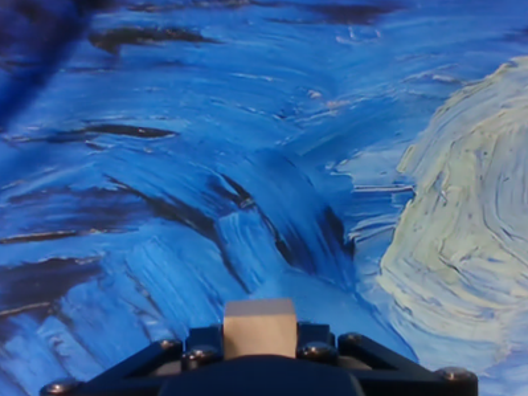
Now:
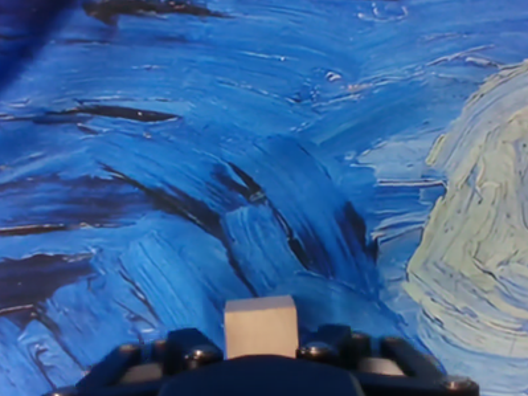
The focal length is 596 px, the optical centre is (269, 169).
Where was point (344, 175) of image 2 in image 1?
[325, 183]
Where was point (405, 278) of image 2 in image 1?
[379, 273]
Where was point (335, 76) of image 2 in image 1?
[315, 94]
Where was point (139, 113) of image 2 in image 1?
[140, 130]
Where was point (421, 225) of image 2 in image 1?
[393, 226]
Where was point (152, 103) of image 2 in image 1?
[153, 122]
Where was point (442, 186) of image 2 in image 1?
[411, 190]
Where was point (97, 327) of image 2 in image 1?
[106, 321]
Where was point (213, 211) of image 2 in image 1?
[208, 217]
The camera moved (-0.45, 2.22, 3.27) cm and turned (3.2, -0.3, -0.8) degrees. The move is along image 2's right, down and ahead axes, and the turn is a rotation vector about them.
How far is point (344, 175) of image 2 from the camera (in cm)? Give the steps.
In image 1: (325, 183)
Lens distortion: small
With the camera's turn undone = (325, 183) rotated by (-3.2, 0.3, 0.8) degrees = (328, 217)
Disparity in y = 217 - 175 = 42 px
Pixels from centre = 217 - 169 = 48 px
Depth = (focal length · move down - pixels from centre · move ahead) / disparity = (596 · 2.22 - 48 · 3.27) / 42 = (1323.12 - 156.96) / 42 = 1166.16 / 42 = 27.8 cm
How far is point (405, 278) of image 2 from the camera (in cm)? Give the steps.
In image 1: (379, 273)
Lens distortion: small
With the camera's turn undone = (379, 273) rotated by (-3.2, 0.3, 0.8) degrees = (382, 309)
Disparity in y = 309 - 278 = 31 px
Pixels from centre = 309 - 169 = 140 px
Depth = (focal length · move down - pixels from centre · move ahead) / disparity = (596 · 2.22 - 140 · 3.27) / 31 = (1323.12 - 457.8) / 31 = 865.32 / 31 = 27.9 cm
